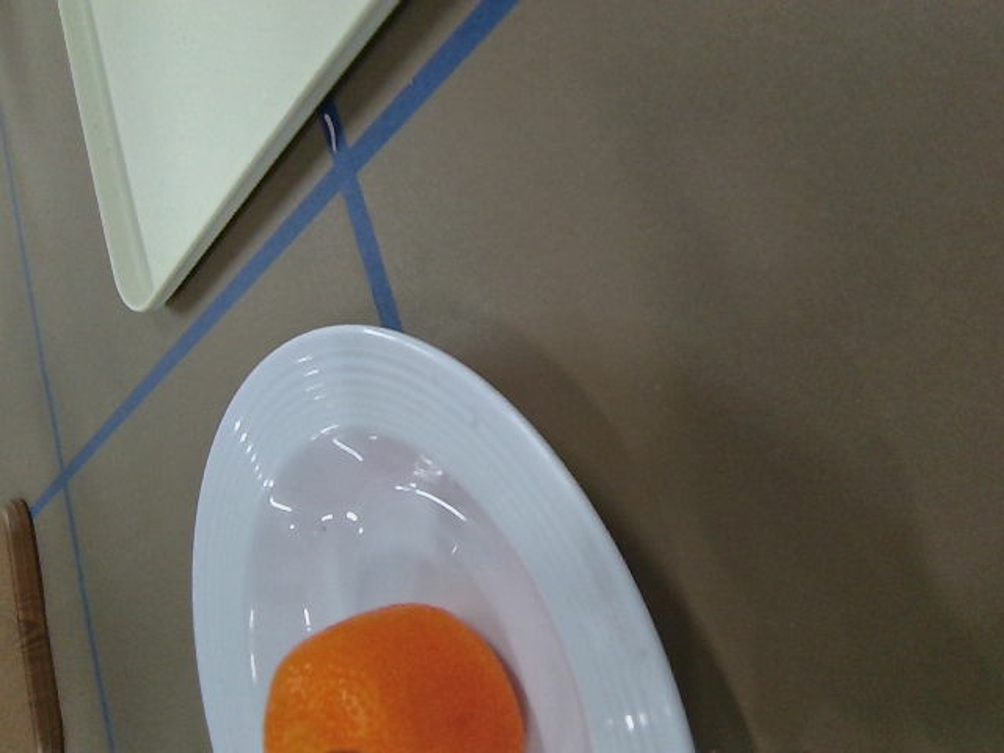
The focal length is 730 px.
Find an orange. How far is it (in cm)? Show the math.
Position in the image: (399, 678)
Edge pixels: (273, 678), (509, 678)
Apparent size = 509 − 273 = 236 px
True size ≈ 6.3 cm
Depth = focal length × true size / apparent size = 730 × 6.3 / 236 = 19.5 cm
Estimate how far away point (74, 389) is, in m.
0.492
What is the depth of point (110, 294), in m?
0.431
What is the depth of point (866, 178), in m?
0.140
